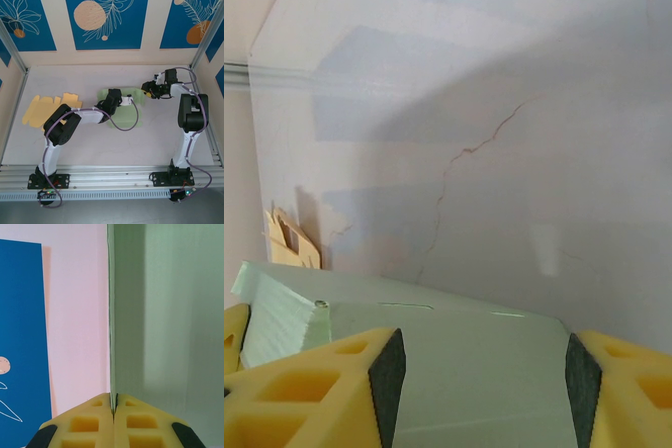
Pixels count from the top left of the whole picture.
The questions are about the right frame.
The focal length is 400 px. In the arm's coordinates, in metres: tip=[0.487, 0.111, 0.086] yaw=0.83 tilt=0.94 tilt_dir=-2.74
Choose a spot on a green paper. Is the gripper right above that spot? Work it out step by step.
Green paper: at (411, 315)
Where the gripper would land: (643, 288)
Error right in the image ≈ -0.054 m
Error up in the image ≈ -0.013 m
Image right, in the arm's axes = (cos(yaw), sin(yaw)) = (cos(0.83), sin(0.83)) = (0.675, 0.738)
Image up, in the arm's axes = (-sin(yaw), cos(yaw)) = (-0.738, 0.675)
Move = error right * image right + error up * image up = -0.054 * (0.675, 0.738) + (-0.013) * (-0.738, 0.675) = (-0.027, -0.049) m
New position = tip + move = (0.487, 0.111) + (-0.027, -0.049) = (0.460, 0.062) m
Distance to move = sqrt((-0.027)^2 + (-0.049)^2) = 0.056 m
Lined up (within 0.02 m)? 0.056 >= 0.02, so no
